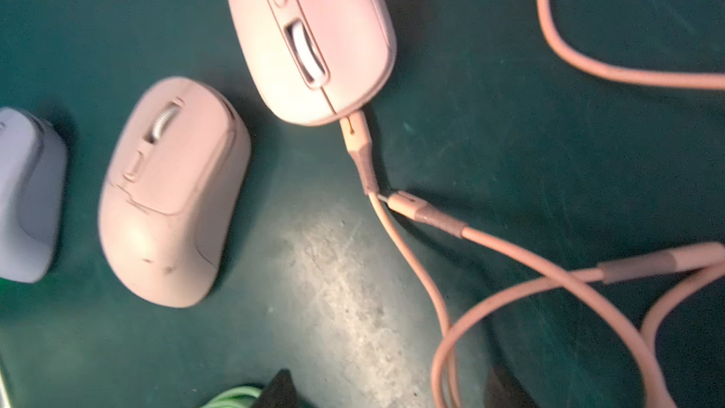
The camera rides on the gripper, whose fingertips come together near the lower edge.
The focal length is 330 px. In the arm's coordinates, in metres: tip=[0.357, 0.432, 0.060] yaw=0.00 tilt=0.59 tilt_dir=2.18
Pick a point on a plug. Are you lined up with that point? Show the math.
Plug: pixel (355, 135)
Going straight down, the gripper lands at: (421, 339)
Error right in the picture ~ -0.025 m
Error up in the picture ~ 0.077 m
Picture right, in the arm's axes = (cos(yaw), sin(yaw)) = (cos(0.00), sin(0.00)) = (1.000, 0.000)
Picture up, in the arm's axes = (-sin(yaw), cos(yaw)) = (0.000, 1.000)
Move = error right * picture right + error up * picture up = -0.025 * (1.000, 0.000) + 0.077 * (0.000, 1.000) = (-0.025, 0.077) m
Target = tip + move = (0.357, 0.432) + (-0.025, 0.077) = (0.332, 0.509) m
Distance to move = sqrt((-0.025)**2 + 0.077**2) = 0.081 m
Lined up (within 0.02 m)? 0.081 >= 0.02, so no
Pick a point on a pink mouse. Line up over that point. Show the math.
Pink mouse: pixel (309, 22)
Going straight down, the gripper lands at: (421, 339)
Error right in the picture ~ -0.028 m
Error up in the picture ~ 0.105 m
Picture right, in the arm's axes = (cos(yaw), sin(yaw)) = (cos(0.00), sin(0.00)) = (1.000, 0.000)
Picture up, in the arm's axes = (-sin(yaw), cos(yaw)) = (0.000, 1.000)
Move = error right * picture right + error up * picture up = -0.028 * (1.000, 0.000) + 0.105 * (0.000, 1.000) = (-0.028, 0.105) m
Target = tip + move = (0.357, 0.432) + (-0.028, 0.105) = (0.329, 0.537) m
Distance to move = sqrt((-0.028)**2 + 0.105**2) = 0.109 m
Lined up to begin with (within 0.02 m)? 0.109 >= 0.02, so no
